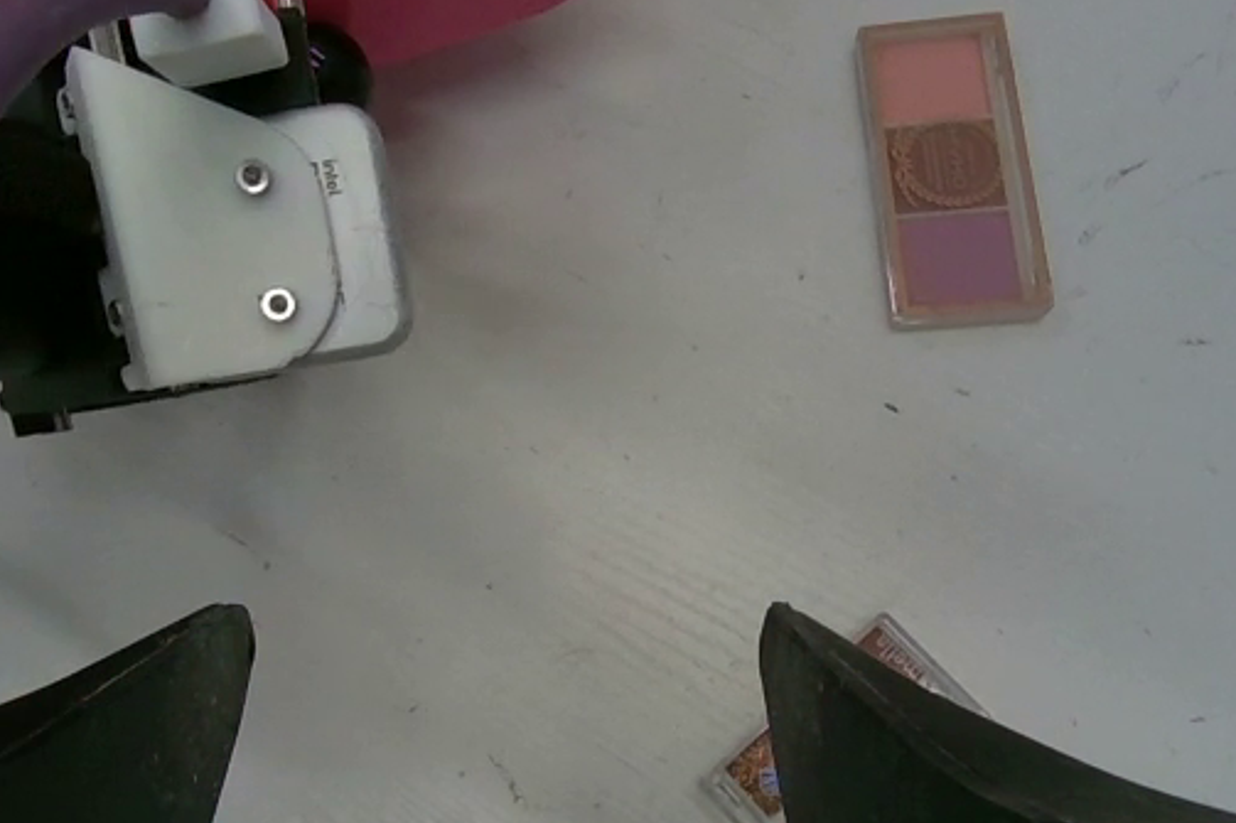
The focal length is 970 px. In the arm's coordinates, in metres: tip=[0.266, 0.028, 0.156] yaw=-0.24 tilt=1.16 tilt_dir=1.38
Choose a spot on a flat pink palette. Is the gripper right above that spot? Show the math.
Flat pink palette: pixel (954, 168)
Where the gripper would land: (574, 707)
Gap right in the image ≈ 0.123 m
Gap up in the image ≈ 0.166 m
Image right, in the arm's axes = (cos(yaw), sin(yaw)) = (cos(-0.24), sin(-0.24)) = (0.971, -0.238)
Image up, in the arm's axes = (-sin(yaw), cos(yaw)) = (0.238, 0.971)
Move = gap right × image right + gap up × image up = 0.123 × (0.971, -0.238) + 0.166 × (0.238, 0.971) = (0.159, 0.132) m
New position = tip + move = (0.266, 0.028) + (0.159, 0.132) = (0.425, 0.160) m
Length of the move = √(0.159² + 0.132²) = 0.207 m
Lined up (within 0.02 m)? 0.207 ≥ 0.02, so no
